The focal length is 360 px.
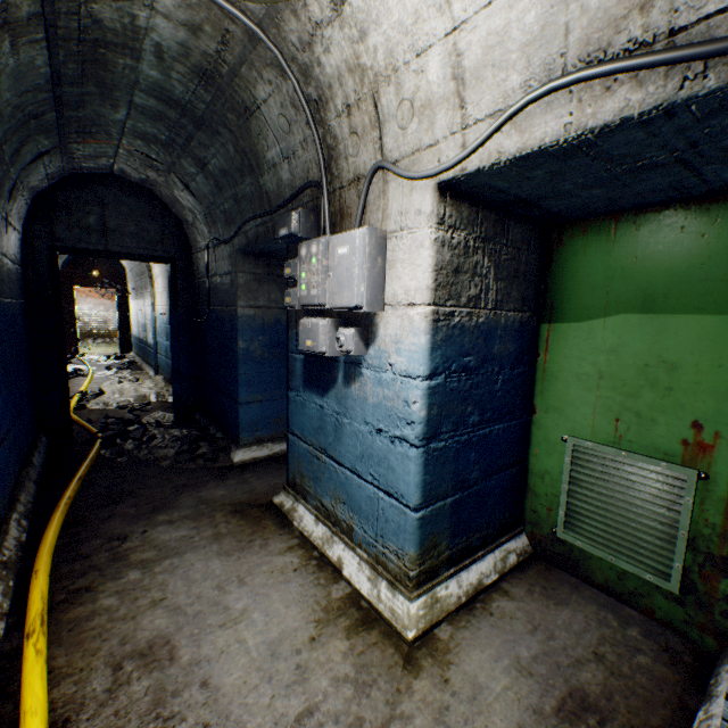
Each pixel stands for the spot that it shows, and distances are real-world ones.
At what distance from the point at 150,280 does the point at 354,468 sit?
7314mm

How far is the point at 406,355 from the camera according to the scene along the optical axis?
176 centimetres

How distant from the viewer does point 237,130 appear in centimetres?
262

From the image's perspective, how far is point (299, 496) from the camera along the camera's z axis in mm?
2764

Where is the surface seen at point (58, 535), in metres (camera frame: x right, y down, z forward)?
(-2.05, 1.15, 2.44)

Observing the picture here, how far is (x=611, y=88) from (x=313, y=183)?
159 centimetres

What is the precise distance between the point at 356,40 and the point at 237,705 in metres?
2.83

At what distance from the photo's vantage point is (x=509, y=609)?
77.5 inches

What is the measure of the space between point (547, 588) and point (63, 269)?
13.5 m

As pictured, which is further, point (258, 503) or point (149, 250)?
point (149, 250)

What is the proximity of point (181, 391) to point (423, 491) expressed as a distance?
4.14m

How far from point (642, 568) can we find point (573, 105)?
2185mm

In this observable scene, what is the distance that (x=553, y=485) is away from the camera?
7.47 ft

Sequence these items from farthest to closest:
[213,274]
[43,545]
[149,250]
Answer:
[149,250]
[213,274]
[43,545]

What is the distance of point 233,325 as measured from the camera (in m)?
3.74

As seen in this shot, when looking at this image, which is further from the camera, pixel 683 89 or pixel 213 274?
pixel 213 274

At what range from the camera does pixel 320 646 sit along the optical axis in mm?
1714

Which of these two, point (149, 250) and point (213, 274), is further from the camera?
point (149, 250)

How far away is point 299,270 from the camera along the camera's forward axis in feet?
7.23

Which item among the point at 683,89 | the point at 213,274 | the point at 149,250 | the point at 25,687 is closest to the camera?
the point at 683,89

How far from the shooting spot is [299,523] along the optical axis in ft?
8.57

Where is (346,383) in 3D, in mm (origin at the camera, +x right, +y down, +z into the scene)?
(-105, 119, 2178)

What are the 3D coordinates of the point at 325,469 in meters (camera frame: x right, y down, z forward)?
(-0.25, 0.70, 2.43)
